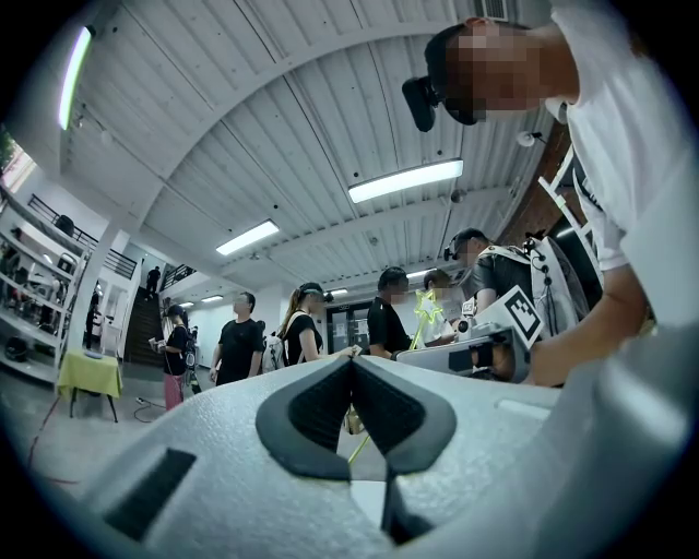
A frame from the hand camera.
[request] Could you estimate how far the surface at 450,226 is from the camera? Answer in m.
[reply] About 2.98 m.
[request] From the viewpoint of this shot, is the surface at 341,322 under 2.8 m away? Answer yes or no.
[reply] No.
[request] How far do you reckon the surface at 348,323 is from the surface at 450,226? Answer in m.
[reply] Around 3.68 m, point to point.
[request] How far does the camera sit from the surface at 304,206? Answer in m.
[reply] It's about 2.27 m away.
[request] From the camera, how far is the surface at 293,147? Answer in m.
[reply] It's about 1.48 m away.
[request] Is the surface at 314,201 nearer the camera than the surface at 348,323 is? Answer yes or no.
[reply] Yes.
[request] Depth of the surface at 293,207 from the viewer? Answer in m.
[reply] 2.26 m, roughly.
[request] The surface at 293,147 is how far from the surface at 341,322? Answer in m.
[reply] Approximately 4.39 m.
